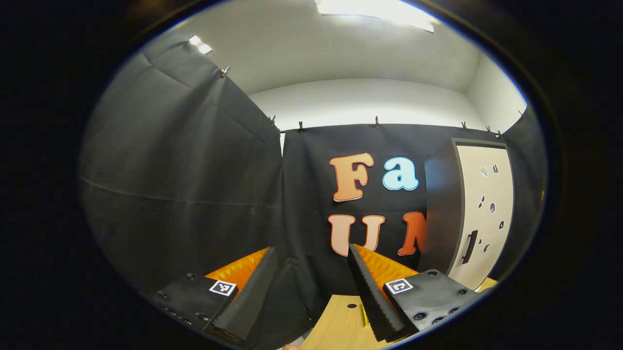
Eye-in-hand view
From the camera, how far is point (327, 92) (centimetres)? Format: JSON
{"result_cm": 182}
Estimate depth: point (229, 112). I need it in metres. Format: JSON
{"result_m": 0.52}
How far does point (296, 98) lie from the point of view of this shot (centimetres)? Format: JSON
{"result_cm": 194}
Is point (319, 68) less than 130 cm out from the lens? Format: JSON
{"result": false}
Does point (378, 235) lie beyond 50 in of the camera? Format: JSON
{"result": false}
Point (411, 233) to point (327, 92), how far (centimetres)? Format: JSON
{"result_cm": 206}
